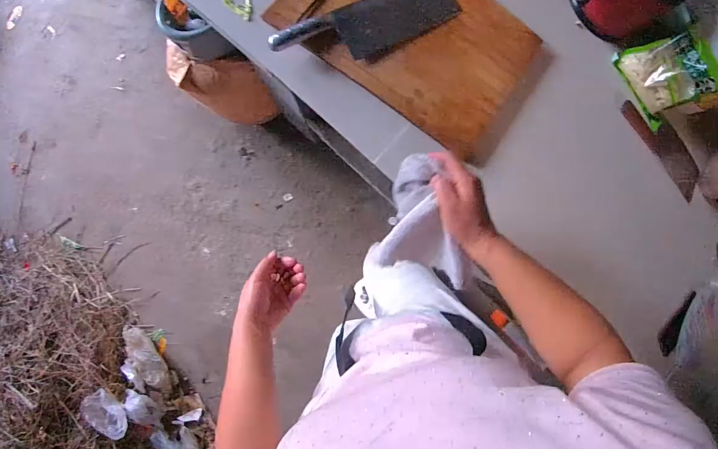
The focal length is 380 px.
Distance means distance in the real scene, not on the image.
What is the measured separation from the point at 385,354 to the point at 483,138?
362 mm

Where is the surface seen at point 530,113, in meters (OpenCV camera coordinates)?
(0.284, -0.183, 0.554)

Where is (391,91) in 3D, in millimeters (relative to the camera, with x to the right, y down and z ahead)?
(48, -198, 533)

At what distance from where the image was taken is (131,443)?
3.642ft

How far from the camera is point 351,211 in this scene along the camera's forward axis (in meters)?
1.300

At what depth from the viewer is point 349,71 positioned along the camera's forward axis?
1.724 ft

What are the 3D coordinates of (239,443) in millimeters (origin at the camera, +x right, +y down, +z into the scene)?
(-130, 236, 339)

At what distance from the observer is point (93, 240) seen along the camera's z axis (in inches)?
50.33

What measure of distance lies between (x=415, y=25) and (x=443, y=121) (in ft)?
0.532

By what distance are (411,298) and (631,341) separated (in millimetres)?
484

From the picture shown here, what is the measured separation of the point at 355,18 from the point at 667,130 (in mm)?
669

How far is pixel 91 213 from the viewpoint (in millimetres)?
1278

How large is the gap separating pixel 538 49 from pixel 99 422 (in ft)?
5.781

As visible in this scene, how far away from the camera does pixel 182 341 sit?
131.4 centimetres

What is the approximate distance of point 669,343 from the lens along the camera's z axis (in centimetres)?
58.7

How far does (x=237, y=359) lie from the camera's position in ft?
1.400

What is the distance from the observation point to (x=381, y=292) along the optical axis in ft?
2.368

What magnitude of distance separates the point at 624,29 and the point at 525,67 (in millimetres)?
276
